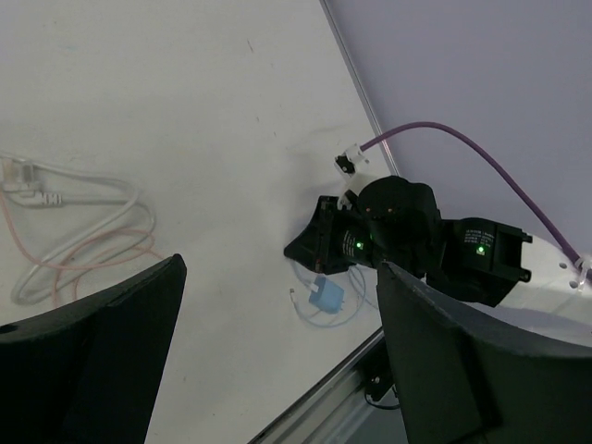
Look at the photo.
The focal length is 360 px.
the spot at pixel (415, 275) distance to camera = 370 mm
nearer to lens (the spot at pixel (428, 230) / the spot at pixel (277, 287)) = the spot at pixel (428, 230)
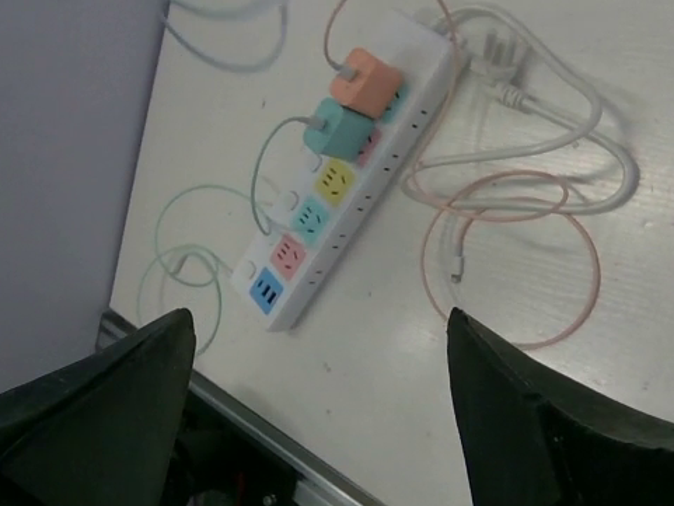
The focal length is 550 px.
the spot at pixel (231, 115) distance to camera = 616 mm
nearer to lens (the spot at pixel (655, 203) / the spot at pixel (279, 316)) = the spot at pixel (655, 203)
